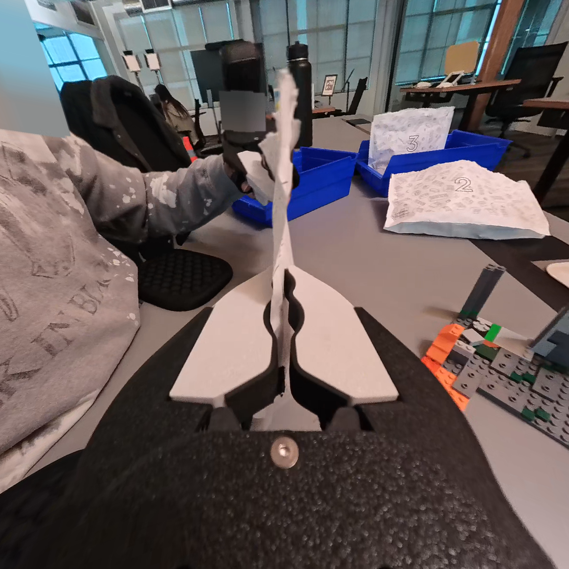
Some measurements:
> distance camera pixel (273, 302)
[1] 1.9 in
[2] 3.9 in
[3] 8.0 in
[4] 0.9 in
[2]
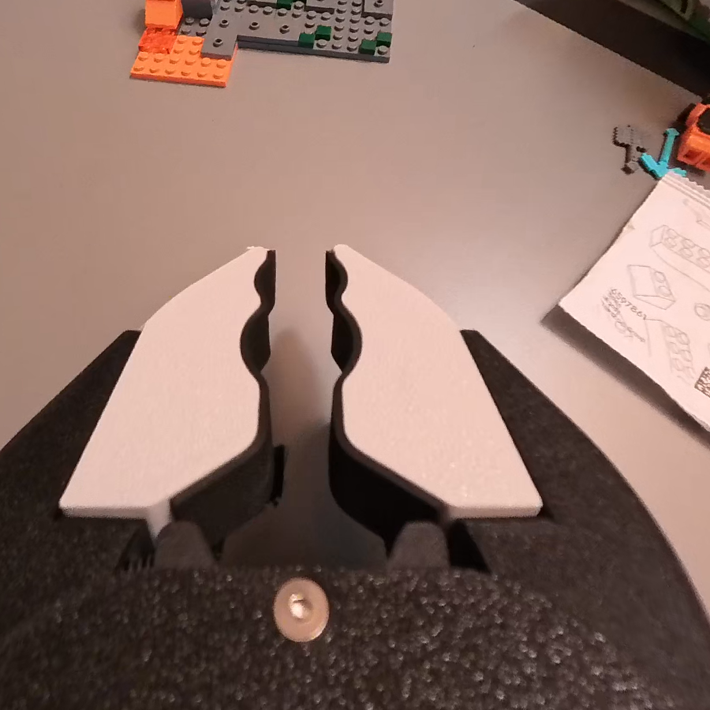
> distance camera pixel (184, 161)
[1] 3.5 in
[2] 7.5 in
[2]
